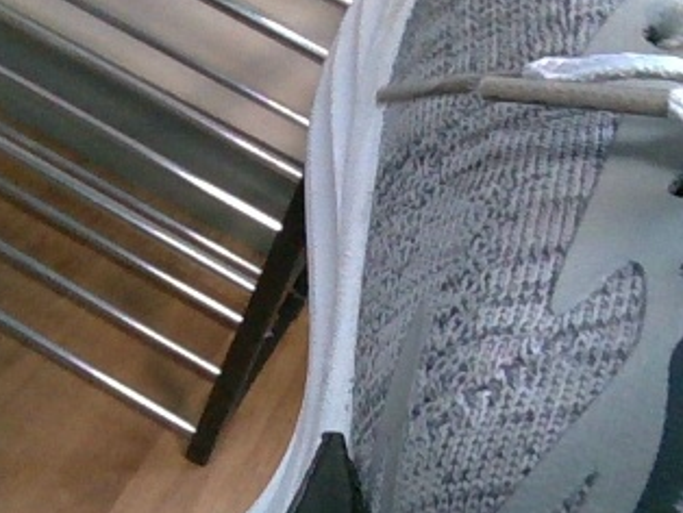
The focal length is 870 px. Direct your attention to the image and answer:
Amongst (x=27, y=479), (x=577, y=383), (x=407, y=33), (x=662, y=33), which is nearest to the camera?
(x=577, y=383)

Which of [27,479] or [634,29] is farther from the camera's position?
[27,479]

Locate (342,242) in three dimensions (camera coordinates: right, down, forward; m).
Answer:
(0.000, -0.002, 0.126)

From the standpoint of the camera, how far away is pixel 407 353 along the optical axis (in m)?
0.093

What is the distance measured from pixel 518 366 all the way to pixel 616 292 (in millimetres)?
12

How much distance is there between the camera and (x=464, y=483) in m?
0.077

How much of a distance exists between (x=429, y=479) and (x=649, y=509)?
0.020 meters

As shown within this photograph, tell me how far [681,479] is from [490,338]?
0.079 feet

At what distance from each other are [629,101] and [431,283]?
0.028 meters

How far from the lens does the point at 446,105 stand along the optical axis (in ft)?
0.380

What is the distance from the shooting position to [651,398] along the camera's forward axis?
7.4 cm

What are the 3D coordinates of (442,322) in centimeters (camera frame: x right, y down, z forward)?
(1.0, 0.7, 9.1)

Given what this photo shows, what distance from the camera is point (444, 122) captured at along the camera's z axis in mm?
114

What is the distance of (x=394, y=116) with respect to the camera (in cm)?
12.7

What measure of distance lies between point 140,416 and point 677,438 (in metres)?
0.649

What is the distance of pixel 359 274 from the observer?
0.380 ft

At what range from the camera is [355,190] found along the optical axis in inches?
5.07

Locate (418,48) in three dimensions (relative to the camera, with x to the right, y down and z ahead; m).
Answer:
(0.012, -0.032, 0.133)

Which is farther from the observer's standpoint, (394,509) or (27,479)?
(27,479)

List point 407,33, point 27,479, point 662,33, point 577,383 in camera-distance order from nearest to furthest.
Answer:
point 577,383 → point 662,33 → point 407,33 → point 27,479

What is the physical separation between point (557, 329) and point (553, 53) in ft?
0.143

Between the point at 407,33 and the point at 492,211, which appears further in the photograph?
the point at 407,33

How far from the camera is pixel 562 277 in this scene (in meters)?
0.086
